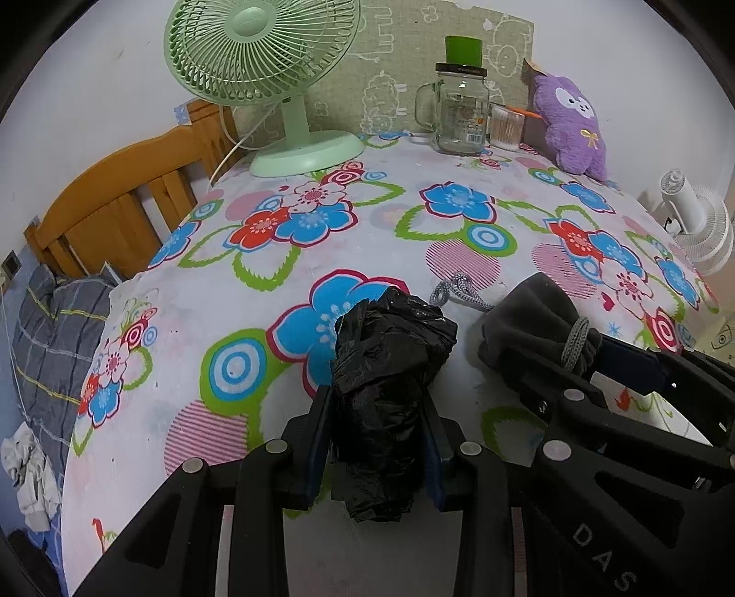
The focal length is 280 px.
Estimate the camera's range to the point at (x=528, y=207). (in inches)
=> 9.4 in
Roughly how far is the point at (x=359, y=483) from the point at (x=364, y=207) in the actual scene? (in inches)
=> 8.7 in
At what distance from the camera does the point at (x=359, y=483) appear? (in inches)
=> 3.6 in
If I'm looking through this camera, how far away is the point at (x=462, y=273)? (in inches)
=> 7.1 in
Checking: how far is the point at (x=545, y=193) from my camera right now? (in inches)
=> 10.4 in
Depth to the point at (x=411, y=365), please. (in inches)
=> 3.9 in
